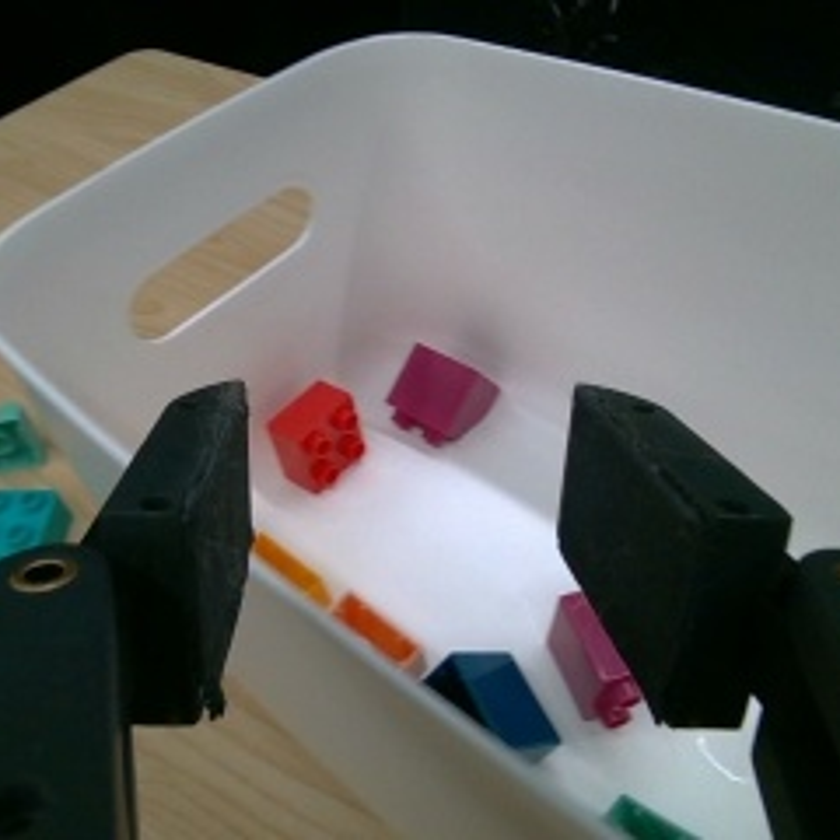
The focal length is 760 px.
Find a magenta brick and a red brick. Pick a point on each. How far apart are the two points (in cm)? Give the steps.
Magenta brick: at (442, 390), depth ≈ 30.9 cm
Red brick: at (316, 432), depth ≈ 29.4 cm
Difference across the image ≈ 5.3 cm
Depth difference = 30.9 − 29.4 = 1.5 cm
Total distance = √(difference across the image² + depth difference²) = √(5.3² + 1.5²) = 5.5 cm
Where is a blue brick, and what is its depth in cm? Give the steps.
Position in the image: (495, 694)
Edges: (449, 657), (559, 738)
Size in the image = √((559 − 449)² + (738 − 657)²) = 137 px
Actual size ≈ 3.9 cm
Depth = focal length × actual size / size in the image = 760 × 3.9 / 137 = 21.6 cm
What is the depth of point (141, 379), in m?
0.25
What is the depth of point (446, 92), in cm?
26.2
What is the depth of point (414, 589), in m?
0.28
